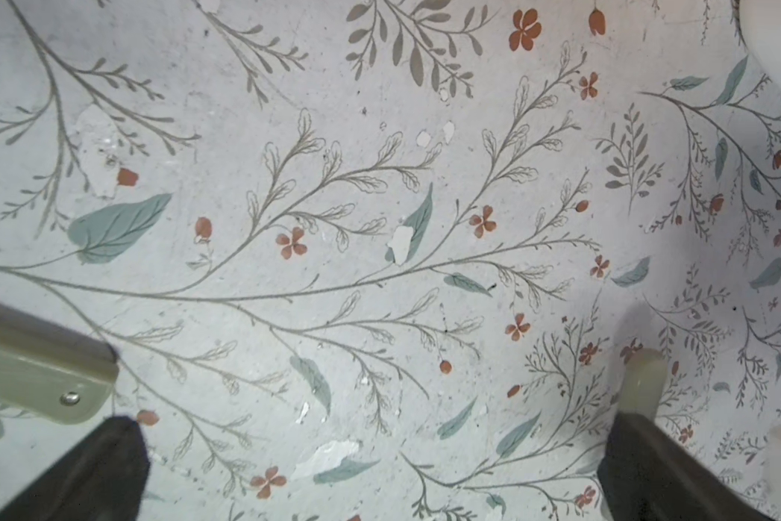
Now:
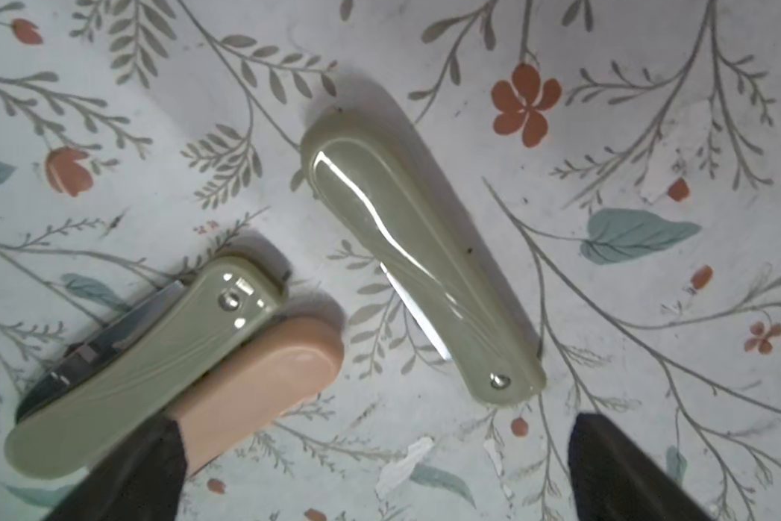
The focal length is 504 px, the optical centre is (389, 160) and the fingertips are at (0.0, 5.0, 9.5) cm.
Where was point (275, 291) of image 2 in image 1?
out of view
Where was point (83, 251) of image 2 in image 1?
out of view
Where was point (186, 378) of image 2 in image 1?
out of view
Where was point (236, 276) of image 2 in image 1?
out of view
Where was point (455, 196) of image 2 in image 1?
out of view
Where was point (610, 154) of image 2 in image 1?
[43, 180]
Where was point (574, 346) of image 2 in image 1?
[140, 332]
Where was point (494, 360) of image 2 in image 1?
[50, 385]
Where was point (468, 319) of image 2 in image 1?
[3, 368]
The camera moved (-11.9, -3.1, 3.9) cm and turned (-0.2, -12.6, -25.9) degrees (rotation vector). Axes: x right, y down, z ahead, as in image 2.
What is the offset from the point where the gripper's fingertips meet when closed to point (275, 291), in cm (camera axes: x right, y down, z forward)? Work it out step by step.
Same point in image 1: out of view, so can't triangulate
Depth by eye ≈ 13.4 cm
Right of the camera ≈ -3.0 cm
Down from the camera ≈ 3.3 cm
Offset = (right, down, depth) - fingertips = (-3.0, 3.3, 13.4) - (0.0, 5.0, 9.5) = (-3.0, -1.7, 3.9) cm
Would the fingertips close on that exact spot? no
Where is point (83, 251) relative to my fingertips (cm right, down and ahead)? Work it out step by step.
Same point in image 1: out of view, so can't triangulate
Depth by eye ≈ 13.7 cm
Right of the camera ≈ -8.3 cm
Down from the camera ≈ 2.3 cm
Offset = (right, down, depth) - fingertips = (-8.3, 2.3, 13.7) - (0.0, 5.0, 9.5) = (-8.3, -2.7, 4.2) cm
Would the fingertips close on that exact spot? no
